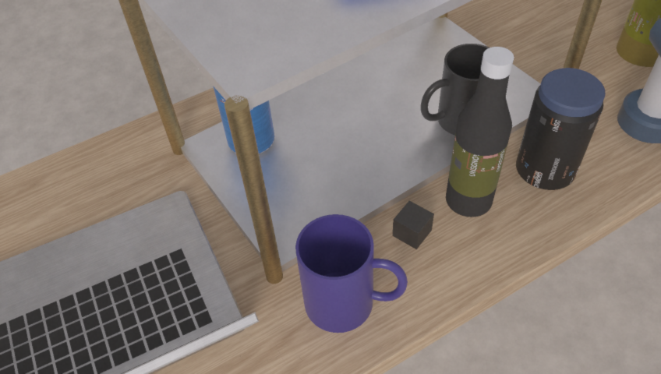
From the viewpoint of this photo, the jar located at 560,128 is 71.1 cm away.
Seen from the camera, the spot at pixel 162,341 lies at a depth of 67.7 cm.
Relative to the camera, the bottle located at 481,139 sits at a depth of 67.3 cm.
